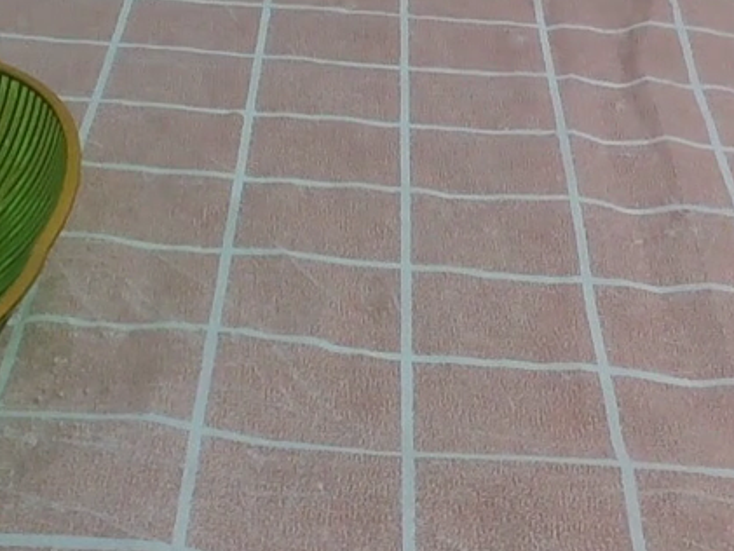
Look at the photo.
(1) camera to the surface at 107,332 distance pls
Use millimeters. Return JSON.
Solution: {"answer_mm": 380}
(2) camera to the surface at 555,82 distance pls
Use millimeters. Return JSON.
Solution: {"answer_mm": 509}
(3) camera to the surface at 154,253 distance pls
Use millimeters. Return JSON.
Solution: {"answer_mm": 408}
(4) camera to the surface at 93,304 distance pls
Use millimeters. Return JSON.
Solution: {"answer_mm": 389}
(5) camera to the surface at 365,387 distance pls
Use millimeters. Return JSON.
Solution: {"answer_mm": 371}
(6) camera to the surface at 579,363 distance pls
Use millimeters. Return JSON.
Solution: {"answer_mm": 389}
